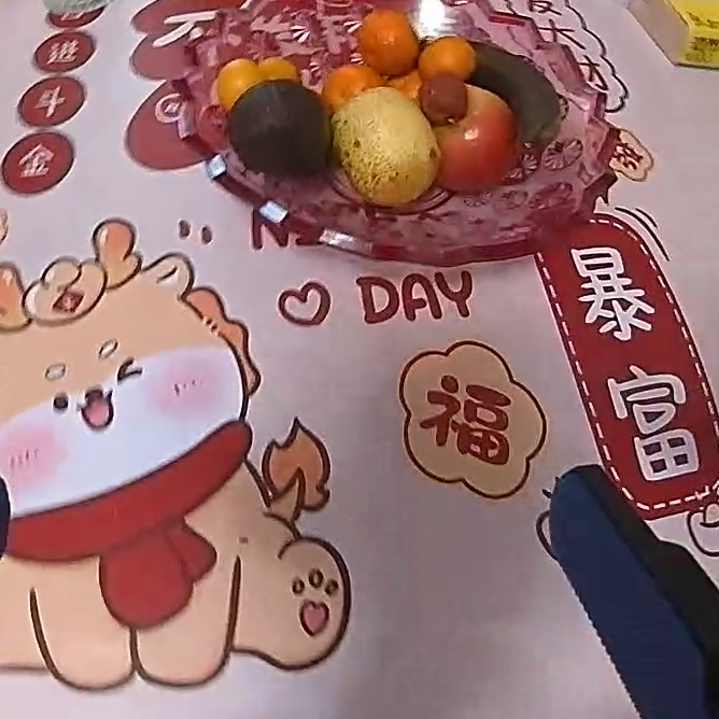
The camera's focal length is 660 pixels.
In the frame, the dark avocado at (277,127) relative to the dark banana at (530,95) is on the left.
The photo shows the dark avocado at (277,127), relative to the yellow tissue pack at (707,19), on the left.
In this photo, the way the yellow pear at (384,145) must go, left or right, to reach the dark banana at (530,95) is right.
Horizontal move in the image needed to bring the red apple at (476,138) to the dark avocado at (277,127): left.
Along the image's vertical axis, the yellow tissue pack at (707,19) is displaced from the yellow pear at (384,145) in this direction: up.
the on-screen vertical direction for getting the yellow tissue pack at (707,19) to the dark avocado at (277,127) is down
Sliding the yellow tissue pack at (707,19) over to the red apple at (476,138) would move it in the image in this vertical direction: down.
